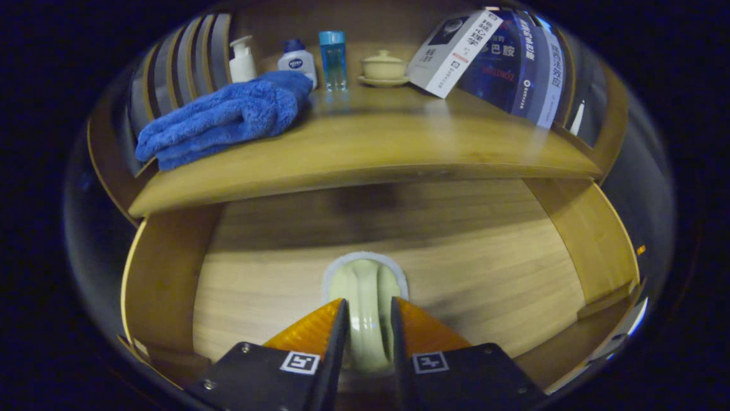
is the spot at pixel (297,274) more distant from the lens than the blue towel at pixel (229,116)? Yes
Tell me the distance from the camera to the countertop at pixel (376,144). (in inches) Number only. 5
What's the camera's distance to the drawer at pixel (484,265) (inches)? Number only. 7
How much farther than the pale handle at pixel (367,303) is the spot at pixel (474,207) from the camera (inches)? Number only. 5
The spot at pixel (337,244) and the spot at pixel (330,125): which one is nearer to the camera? spot at pixel (330,125)
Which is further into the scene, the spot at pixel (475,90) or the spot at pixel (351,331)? spot at pixel (475,90)
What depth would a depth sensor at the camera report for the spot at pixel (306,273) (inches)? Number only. 7
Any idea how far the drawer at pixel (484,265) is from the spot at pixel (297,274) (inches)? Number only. 8
